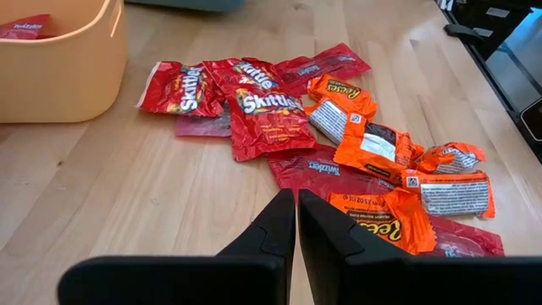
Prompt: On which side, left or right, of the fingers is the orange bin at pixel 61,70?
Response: left

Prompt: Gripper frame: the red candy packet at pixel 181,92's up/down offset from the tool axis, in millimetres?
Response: up 25

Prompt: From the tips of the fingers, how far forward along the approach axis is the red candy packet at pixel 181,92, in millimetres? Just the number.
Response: 145

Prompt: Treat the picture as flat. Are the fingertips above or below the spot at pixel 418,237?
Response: Above

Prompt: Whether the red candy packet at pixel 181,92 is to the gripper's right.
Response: No

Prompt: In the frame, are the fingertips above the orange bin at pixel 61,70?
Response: No

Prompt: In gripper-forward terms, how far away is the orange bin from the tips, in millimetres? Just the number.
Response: 81

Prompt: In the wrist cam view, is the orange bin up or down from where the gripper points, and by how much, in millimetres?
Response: up 47

